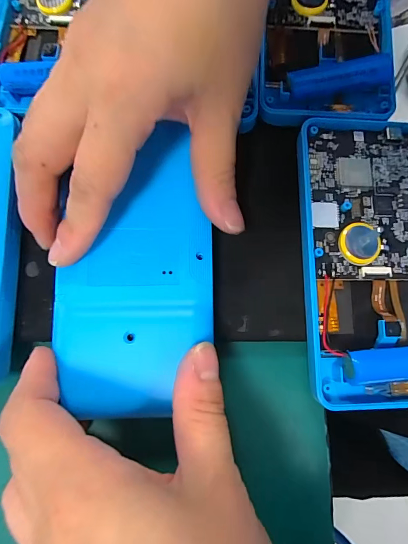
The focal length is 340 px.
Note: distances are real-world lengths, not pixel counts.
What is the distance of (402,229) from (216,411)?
0.126m

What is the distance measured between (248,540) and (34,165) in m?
0.144

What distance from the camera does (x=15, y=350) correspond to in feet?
0.575

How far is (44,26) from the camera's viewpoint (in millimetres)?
206

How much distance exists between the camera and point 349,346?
6.17 inches

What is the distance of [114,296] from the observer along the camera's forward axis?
0.513ft

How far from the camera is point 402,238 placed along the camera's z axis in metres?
0.166

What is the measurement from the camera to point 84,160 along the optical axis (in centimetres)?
12.8

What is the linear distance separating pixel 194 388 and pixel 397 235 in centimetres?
12.3

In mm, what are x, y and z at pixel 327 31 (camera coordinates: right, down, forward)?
(70, -133, 192)

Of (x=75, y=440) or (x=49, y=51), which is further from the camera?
(x=49, y=51)

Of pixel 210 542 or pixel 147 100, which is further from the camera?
pixel 147 100

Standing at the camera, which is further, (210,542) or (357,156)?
(357,156)

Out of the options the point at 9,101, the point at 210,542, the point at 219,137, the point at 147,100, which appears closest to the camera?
the point at 210,542

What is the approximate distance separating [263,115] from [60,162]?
0.106 meters

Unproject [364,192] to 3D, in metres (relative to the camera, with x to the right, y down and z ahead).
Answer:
(0.081, -0.039, 0.169)

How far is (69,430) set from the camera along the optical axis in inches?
4.37

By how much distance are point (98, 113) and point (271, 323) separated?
0.377 feet

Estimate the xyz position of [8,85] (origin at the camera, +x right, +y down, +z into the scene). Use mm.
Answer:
(-100, -96, 188)

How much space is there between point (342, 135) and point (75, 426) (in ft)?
0.575

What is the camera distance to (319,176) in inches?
6.65

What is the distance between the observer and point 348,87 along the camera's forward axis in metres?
0.176

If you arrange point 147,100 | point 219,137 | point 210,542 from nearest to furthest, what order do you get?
point 210,542
point 147,100
point 219,137
